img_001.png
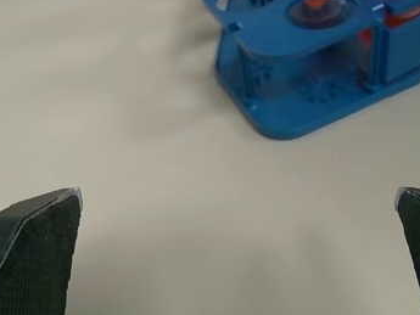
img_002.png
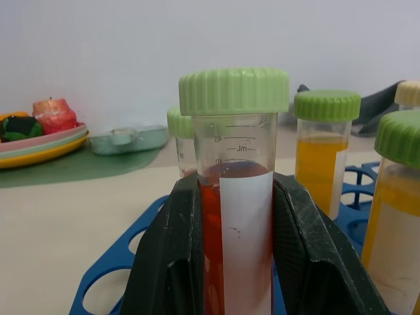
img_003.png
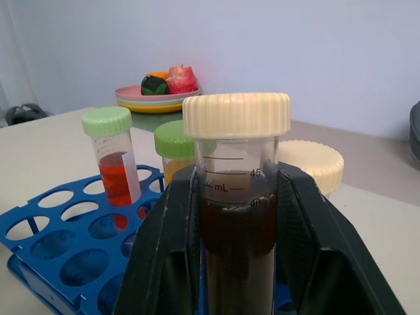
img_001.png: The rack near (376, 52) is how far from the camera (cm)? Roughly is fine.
The rack near (376, 52) sits about 20 centimeters away.

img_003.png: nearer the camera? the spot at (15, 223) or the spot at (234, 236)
The spot at (234, 236) is in front.

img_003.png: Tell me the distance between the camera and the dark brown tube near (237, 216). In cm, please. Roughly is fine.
I'd estimate 8 centimeters.

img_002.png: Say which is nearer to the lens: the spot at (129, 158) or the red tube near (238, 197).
I'd say the red tube near (238, 197).

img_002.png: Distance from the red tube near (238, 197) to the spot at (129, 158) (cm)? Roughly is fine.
approx 38 centimeters

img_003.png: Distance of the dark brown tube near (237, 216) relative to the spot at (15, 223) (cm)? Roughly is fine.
The distance is about 19 centimeters.

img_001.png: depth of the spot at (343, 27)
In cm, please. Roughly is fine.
About 18 centimeters from the camera.

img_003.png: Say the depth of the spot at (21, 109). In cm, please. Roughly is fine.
It's roughly 113 centimeters from the lens.

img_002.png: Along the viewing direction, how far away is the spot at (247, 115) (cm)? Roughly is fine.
The spot at (247, 115) sits about 7 centimeters away.

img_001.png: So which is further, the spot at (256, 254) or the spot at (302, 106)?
I think the spot at (302, 106).

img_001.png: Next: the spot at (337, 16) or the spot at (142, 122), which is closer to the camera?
That would be the spot at (337, 16).

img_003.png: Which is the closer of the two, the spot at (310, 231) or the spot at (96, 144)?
The spot at (310, 231) is nearer the lens.

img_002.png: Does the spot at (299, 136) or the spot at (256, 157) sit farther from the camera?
Looks like the spot at (299, 136).

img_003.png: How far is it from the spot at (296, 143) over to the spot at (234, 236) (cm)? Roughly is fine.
~7 centimeters

